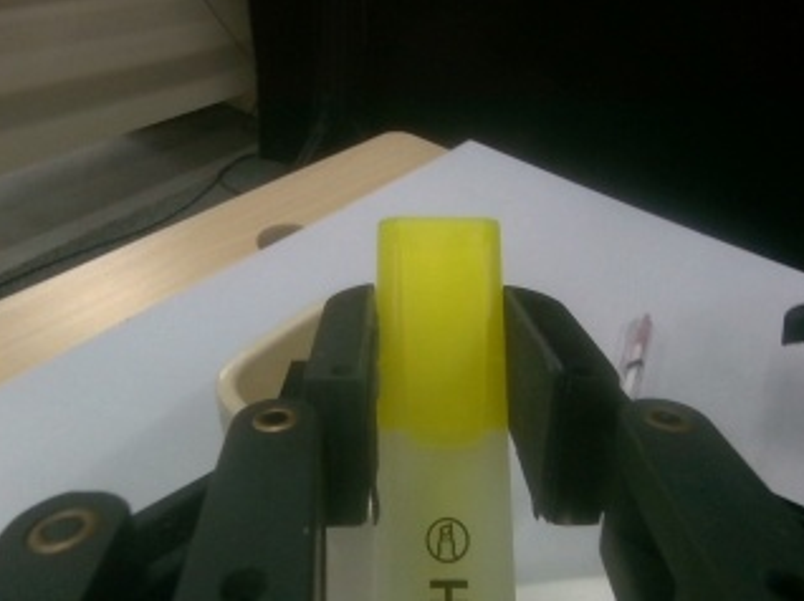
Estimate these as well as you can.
To pick up the yellow cap, how wide is it across? Reply in plain English.
It measures about 20mm.
What's the length of the vector from the yellow cap @ [441, 266] to the yellow highlighter @ [443, 531]? Reply in plain English.
~40mm
Longest side of the yellow cap — how long? Reply in plain English.
35mm.
Where along the depth axis is the yellow cap, counting from the camera? Reply in plain English.
The camera is 88mm from the yellow cap.
